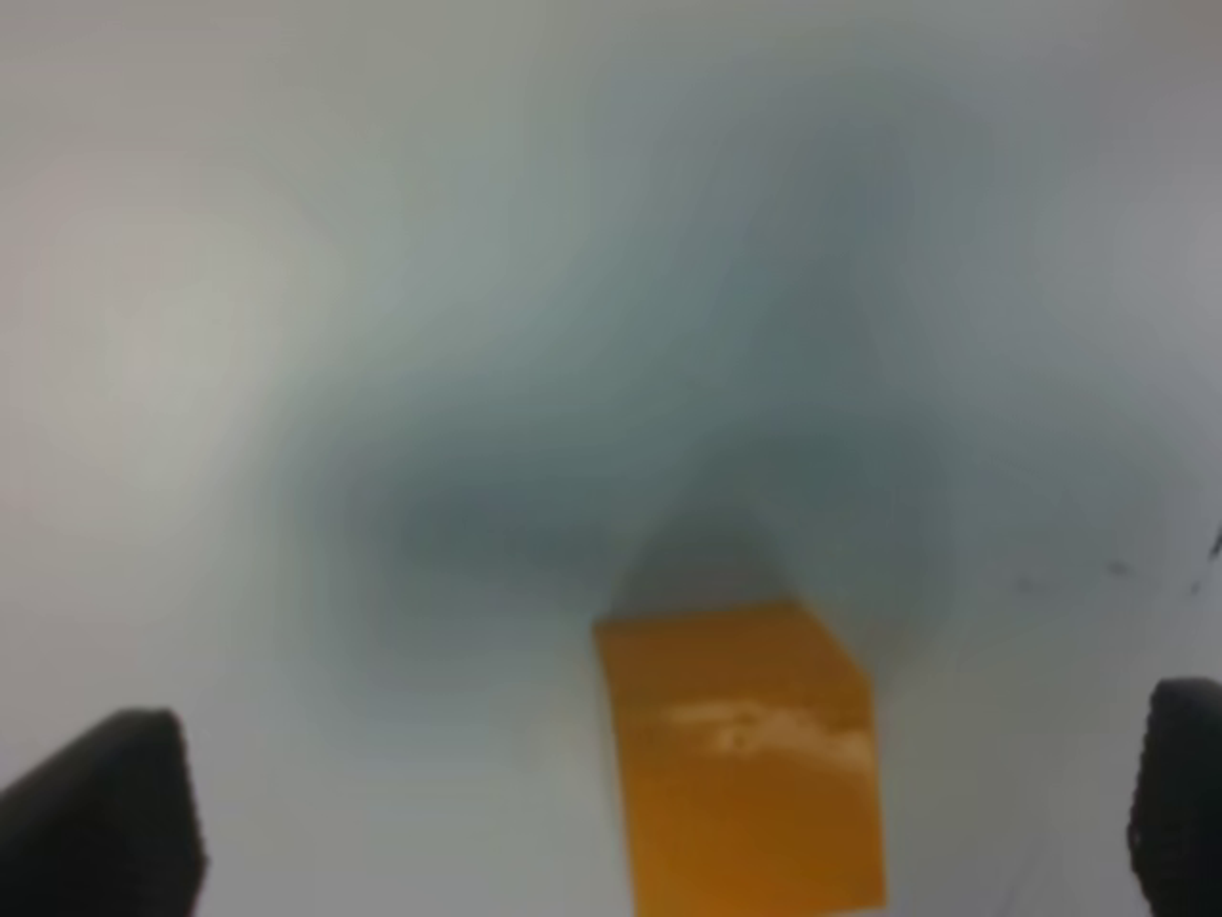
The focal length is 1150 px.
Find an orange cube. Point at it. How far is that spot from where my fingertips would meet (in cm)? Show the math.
Where the fingertips would meet: pixel (651, 761), depth ≈ 12.0 cm
Orange cube: pixel (745, 751), depth ≈ 17.3 cm
Ahead = object depth - fingertip depth = 17.3 - 12.0 = 5.3 cm
Right of the fingertips ≈ 1.6 cm
Down from the fingertips ≈ 1.2 cm
Straight-line distance = √(ahead² + right² + down²) = √(5.3² + 1.6² + 1.2²) = 5.7 cm
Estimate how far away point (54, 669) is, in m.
0.199
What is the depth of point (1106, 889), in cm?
22.8
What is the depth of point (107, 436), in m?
0.195
